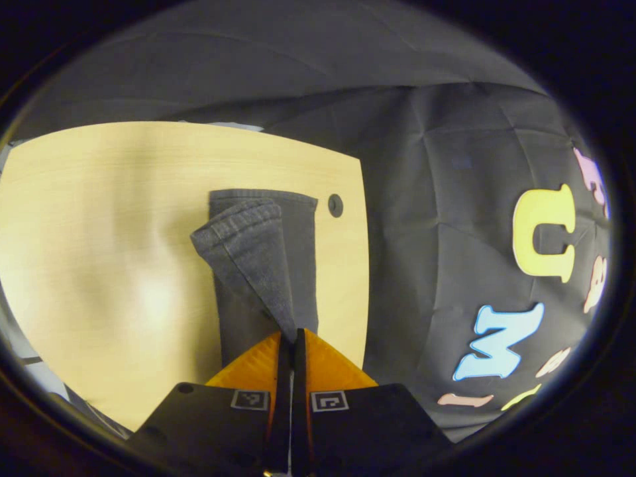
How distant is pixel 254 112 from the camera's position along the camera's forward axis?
0.950m

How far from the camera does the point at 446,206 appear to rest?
2.083ft

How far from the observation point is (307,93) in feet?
2.664

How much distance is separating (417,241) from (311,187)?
0.457 metres

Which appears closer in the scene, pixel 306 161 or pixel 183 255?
pixel 183 255

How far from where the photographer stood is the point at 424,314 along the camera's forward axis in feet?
2.167

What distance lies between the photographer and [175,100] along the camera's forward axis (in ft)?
1.866

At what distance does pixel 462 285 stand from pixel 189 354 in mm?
780

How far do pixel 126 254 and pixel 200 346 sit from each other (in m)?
0.198

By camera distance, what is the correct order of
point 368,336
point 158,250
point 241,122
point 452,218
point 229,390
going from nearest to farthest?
1. point 229,390
2. point 158,250
3. point 452,218
4. point 368,336
5. point 241,122

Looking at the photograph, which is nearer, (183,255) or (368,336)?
(183,255)

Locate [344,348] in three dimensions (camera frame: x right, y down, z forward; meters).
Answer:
(0.095, 0.390, 0.585)

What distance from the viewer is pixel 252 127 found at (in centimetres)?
114.2

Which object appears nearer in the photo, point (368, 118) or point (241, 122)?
point (368, 118)

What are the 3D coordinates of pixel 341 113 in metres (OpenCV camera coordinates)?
(0.140, -0.713, 0.895)

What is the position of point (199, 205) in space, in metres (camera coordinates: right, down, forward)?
(-0.173, -0.058, 0.274)

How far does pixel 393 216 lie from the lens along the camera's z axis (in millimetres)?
749

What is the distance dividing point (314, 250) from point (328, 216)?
0.105 metres

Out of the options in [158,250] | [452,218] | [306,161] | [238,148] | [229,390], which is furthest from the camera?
[452,218]

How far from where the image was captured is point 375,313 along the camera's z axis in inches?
30.58

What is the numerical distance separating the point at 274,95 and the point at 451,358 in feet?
4.899

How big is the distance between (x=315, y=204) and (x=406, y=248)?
42.8 cm

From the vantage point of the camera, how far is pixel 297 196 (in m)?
0.422
